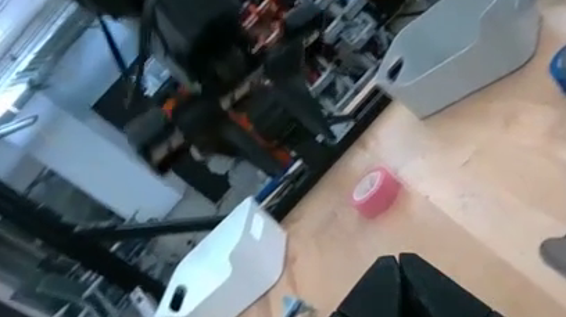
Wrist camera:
Would the grey bin at (452, 61) fit inside a box that only just holds the red tape roll at (379, 187)? Answer: no
If someone claimed the grey bin at (452, 61) is smaller than the red tape roll at (379, 187), would they be in error? Answer: yes
To drag the red tape roll at (379, 187) toward the centre of the photo, which way should it be pulled, left or right? Answer: left
